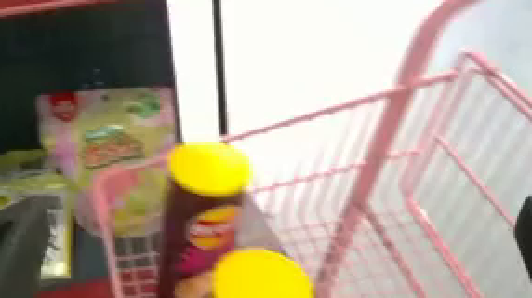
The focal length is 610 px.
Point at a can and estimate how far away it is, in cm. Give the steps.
Pixel: (207, 164)
Opposite edges: (163, 239), (233, 245)
Apparent span = √((233 - 163)² + (245 - 239)²) = 70 px
Real span ≈ 6.3 cm
Distance from the camera = focal length · real span / apparent span = 610 · 6.3 / 70 = 54.9 cm
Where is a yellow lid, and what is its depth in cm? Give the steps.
Pixel: (261, 282)
Opposite edges: (212, 290), (311, 290)
Apparent span = 311 - 212 = 99 px
Real span ≈ 6.9 cm
Distance from the camera = focal length · real span / apparent span = 610 · 6.9 / 99 = 42.5 cm
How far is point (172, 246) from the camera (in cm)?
53.7
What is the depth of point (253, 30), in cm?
238.7
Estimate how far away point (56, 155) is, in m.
0.763
